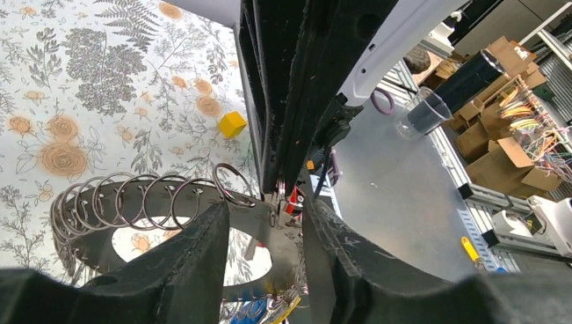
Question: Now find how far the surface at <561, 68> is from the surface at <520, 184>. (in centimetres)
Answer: about 174.9cm

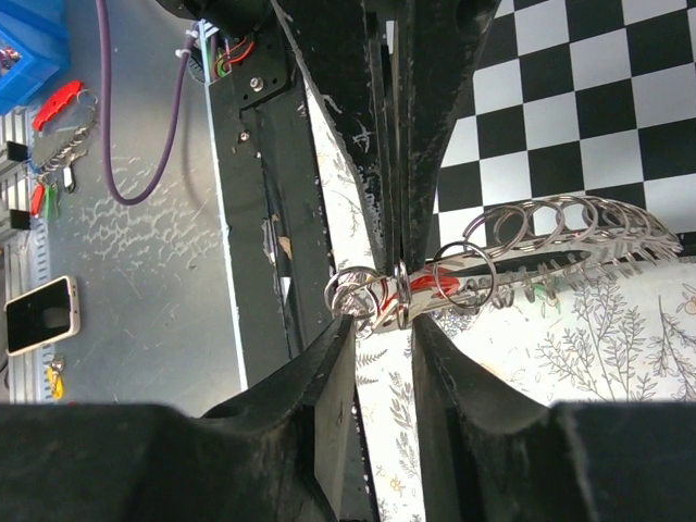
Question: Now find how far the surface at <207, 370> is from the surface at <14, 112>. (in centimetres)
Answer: about 58.4cm

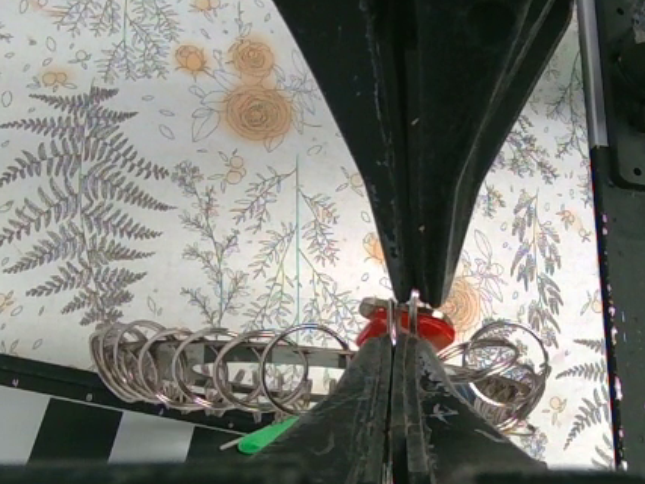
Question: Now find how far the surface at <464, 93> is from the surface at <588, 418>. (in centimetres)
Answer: about 33.8cm

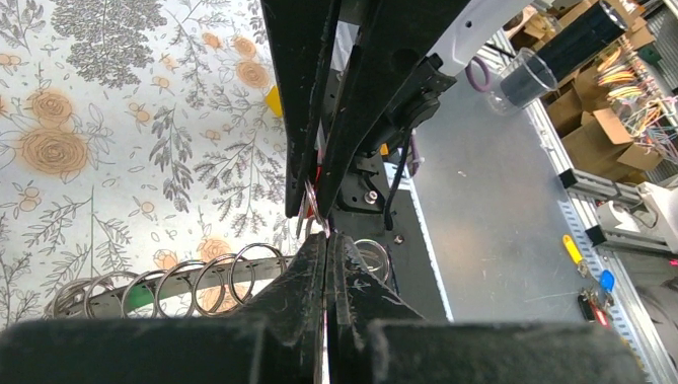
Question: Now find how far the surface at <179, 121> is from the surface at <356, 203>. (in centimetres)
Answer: about 18.8cm

